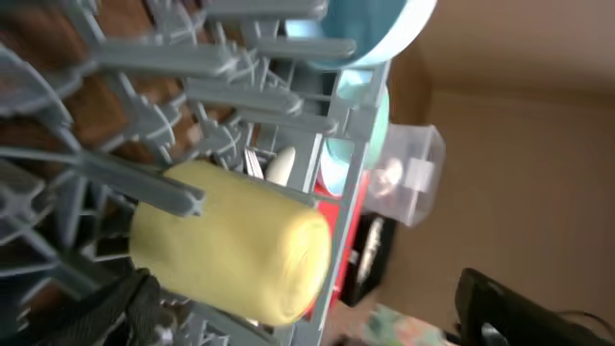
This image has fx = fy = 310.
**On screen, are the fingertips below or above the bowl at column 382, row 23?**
In the picture, the fingertips are below the bowl at column 382, row 23.

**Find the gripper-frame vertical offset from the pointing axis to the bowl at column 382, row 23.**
Move the gripper 7 cm up.

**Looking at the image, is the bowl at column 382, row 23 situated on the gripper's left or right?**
Right, that's it.

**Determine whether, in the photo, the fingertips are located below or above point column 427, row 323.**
In the photo, the fingertips are above point column 427, row 323.

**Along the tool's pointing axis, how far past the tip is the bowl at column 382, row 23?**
Looks like 15 cm.

